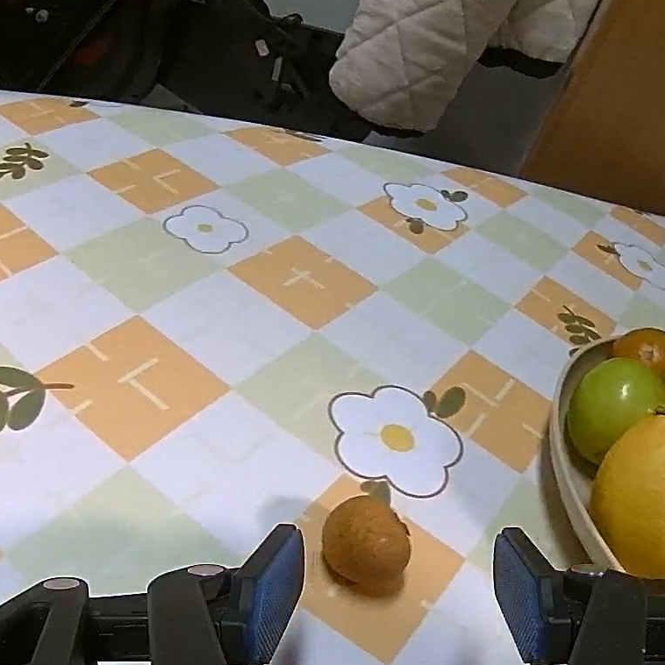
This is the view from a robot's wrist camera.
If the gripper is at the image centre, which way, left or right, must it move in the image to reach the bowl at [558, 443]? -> Right
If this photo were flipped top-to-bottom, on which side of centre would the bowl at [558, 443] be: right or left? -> Right
